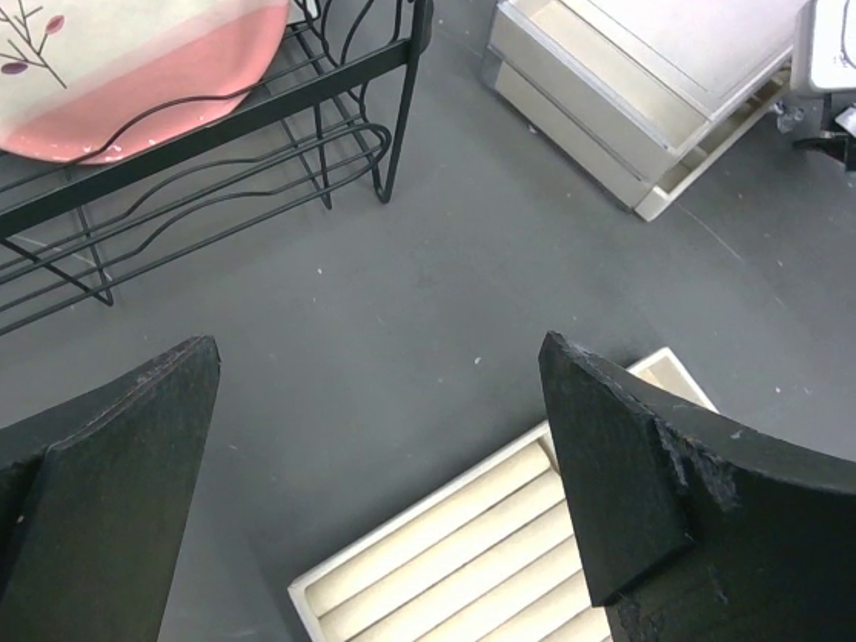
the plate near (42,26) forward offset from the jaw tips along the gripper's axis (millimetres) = 215
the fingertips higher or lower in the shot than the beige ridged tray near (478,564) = higher
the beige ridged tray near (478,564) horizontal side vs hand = right
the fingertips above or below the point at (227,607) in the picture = above
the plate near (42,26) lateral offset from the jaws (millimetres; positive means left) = 175
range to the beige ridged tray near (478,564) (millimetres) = 295
